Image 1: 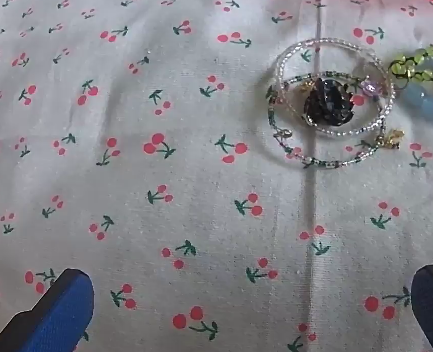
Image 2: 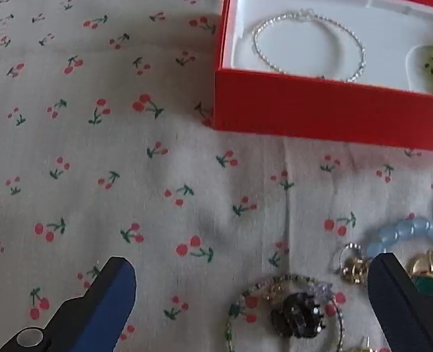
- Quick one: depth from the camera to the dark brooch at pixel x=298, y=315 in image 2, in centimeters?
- around 16.9 centimetres
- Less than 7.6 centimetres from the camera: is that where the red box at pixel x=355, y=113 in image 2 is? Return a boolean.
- false
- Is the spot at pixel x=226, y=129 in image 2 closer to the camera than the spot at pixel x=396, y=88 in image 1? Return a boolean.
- false
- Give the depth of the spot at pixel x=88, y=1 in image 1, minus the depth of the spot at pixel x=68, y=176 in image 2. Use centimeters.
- 4.3 centimetres
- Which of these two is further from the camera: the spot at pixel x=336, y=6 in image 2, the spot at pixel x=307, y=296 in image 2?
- the spot at pixel x=336, y=6 in image 2
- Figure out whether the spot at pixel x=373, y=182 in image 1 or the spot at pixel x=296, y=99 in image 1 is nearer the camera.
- the spot at pixel x=373, y=182 in image 1
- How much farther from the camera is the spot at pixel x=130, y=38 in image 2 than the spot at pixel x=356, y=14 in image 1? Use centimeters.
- 3.5 centimetres
